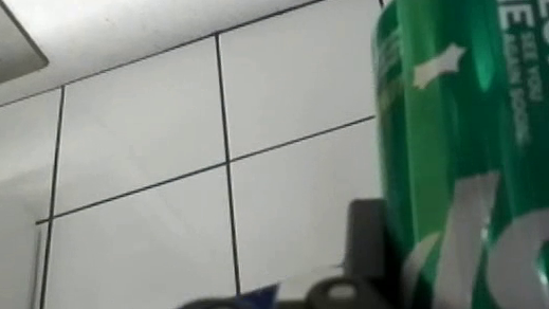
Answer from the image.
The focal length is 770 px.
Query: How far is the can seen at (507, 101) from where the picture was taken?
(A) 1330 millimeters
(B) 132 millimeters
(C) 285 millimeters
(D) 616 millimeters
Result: (B)
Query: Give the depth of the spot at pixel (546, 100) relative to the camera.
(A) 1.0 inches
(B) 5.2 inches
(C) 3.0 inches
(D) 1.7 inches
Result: (B)
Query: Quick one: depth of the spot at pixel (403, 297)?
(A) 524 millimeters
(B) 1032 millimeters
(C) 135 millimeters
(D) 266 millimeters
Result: (C)
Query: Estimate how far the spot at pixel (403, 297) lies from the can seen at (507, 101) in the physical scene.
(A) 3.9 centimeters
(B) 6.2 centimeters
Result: (A)
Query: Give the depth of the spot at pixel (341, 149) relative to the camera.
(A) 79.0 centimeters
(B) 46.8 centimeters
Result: (A)
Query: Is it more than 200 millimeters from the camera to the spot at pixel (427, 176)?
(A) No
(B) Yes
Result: (A)
